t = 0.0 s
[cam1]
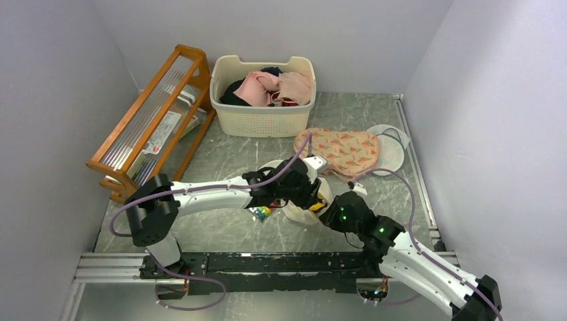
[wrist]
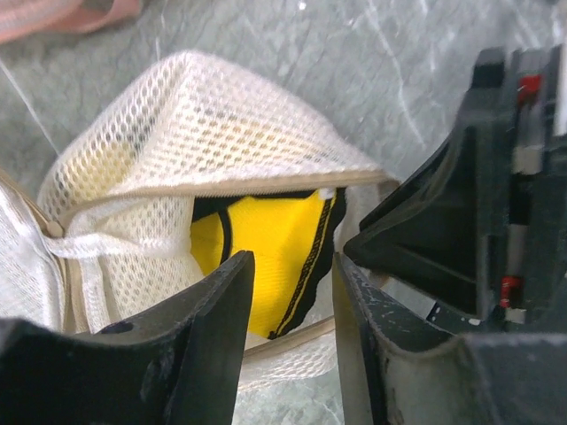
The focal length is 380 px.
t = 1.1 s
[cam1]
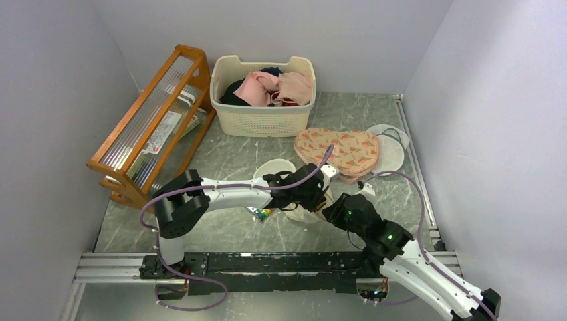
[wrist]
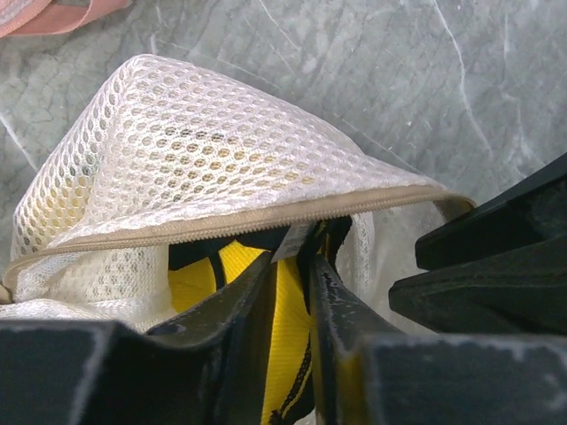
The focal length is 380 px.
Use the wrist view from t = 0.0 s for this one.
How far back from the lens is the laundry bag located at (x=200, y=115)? I'd say 15.6 cm.
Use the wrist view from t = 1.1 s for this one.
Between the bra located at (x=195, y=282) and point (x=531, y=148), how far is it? My estimate is 20.5 cm.
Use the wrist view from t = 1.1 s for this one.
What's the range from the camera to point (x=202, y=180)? I'd estimate 11.9 cm.
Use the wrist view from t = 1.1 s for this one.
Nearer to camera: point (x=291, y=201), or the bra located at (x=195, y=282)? That would be point (x=291, y=201).
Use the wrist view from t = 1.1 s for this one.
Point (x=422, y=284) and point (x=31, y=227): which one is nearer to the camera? Pretty sure it's point (x=422, y=284).
